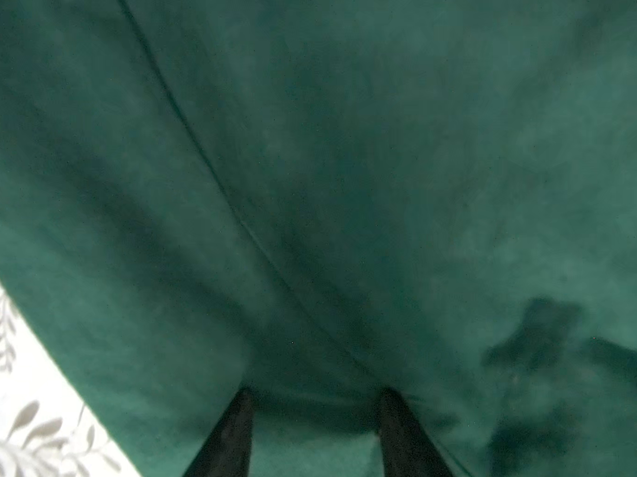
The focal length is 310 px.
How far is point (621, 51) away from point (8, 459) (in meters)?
0.21

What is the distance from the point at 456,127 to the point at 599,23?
1.32 inches

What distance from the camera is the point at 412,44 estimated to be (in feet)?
0.24

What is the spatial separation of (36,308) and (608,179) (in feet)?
0.53

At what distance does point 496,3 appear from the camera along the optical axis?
0.07 metres

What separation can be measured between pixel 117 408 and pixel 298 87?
4.26 inches

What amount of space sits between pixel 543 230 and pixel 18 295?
0.15 meters

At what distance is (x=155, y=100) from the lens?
0.08 meters

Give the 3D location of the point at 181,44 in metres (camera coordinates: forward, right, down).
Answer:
(0.080, -0.036, -0.047)

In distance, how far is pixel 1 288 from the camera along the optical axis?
0.328ft

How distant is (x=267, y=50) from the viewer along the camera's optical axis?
7.8cm

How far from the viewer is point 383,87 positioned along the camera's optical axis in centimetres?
7.8

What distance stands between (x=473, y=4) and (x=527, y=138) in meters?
0.03

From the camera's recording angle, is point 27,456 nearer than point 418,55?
No

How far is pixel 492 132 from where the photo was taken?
76 mm

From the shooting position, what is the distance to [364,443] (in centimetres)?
9.8

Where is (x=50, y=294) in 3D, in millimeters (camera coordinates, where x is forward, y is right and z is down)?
(96, -83, 16)

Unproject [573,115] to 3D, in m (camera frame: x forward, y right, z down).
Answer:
(0.072, 0.059, -0.027)

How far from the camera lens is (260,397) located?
97mm

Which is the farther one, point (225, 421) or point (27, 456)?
point (27, 456)

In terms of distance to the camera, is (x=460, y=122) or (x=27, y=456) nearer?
(x=460, y=122)
